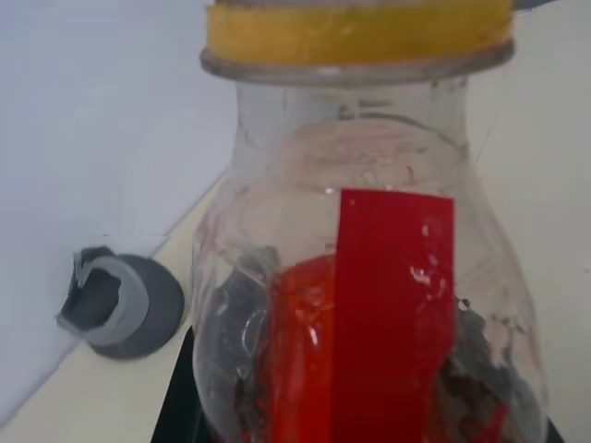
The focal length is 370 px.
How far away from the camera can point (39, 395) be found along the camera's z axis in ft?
1.43

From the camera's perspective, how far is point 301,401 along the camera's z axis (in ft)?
0.19

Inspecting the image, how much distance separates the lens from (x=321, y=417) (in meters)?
0.06

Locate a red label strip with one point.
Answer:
(392, 314)

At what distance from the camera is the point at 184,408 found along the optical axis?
0.07 meters

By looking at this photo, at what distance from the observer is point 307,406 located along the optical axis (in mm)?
58

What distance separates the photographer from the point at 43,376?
469mm
